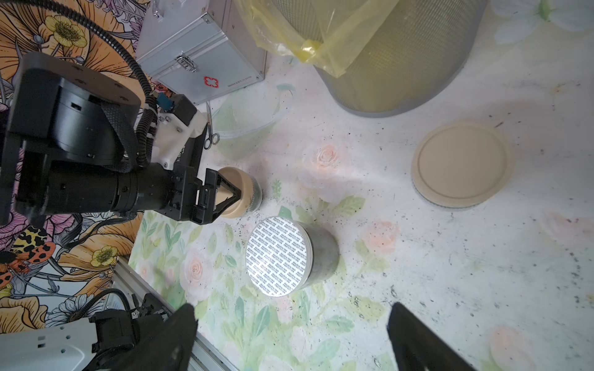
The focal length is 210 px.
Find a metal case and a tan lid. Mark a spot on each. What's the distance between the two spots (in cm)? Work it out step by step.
Metal case: pixel (199, 52), depth ≈ 42.7 cm
Tan lid: pixel (462, 163), depth ≈ 20.7 cm
Offset in the image plane ≈ 43.6 cm
Depth offset = 42.7 - 20.7 = 22.0 cm
Distance = √(offset in the image plane² + depth offset²) = √(43.6² + 22.0²) = 48.8 cm
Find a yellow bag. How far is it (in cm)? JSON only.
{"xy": [349, 19], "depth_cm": 16.4}
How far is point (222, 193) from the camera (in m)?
0.316
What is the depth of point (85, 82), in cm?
18.1
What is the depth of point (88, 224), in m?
0.553
